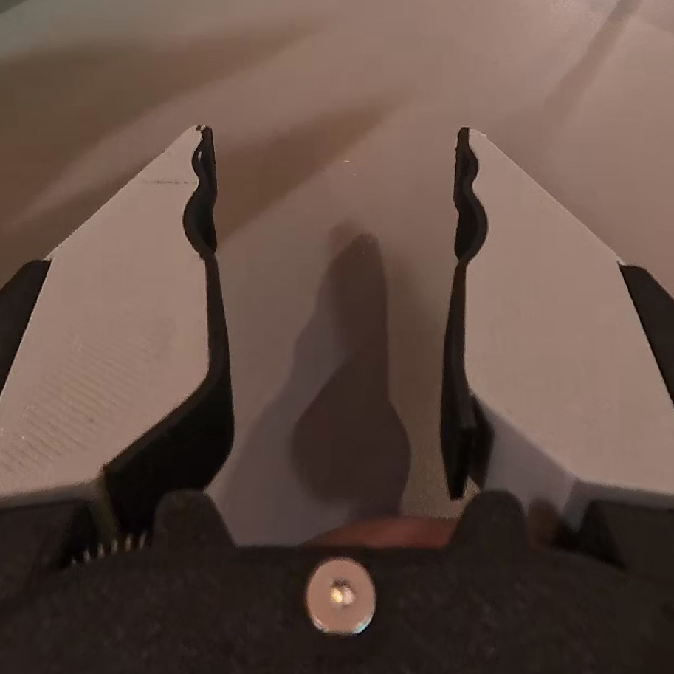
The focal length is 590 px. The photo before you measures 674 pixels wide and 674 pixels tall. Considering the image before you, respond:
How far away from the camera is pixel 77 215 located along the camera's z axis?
192 mm

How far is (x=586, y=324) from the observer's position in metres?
0.083

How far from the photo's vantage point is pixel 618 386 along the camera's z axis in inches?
3.00

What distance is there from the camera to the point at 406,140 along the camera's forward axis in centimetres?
20.5

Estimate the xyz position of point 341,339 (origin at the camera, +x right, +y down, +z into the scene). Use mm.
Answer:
(1, -1, 181)

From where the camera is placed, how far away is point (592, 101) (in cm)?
21.4

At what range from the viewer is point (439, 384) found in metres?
0.178

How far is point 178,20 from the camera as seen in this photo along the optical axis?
0.223 metres

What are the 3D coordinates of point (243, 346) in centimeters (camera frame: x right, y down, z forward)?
(-2.7, 0.1, 18.0)

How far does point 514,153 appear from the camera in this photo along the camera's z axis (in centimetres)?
20.5

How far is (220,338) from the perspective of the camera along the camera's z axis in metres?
0.081

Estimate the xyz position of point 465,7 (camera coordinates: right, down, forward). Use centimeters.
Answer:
(5.6, -14.2, 23.0)
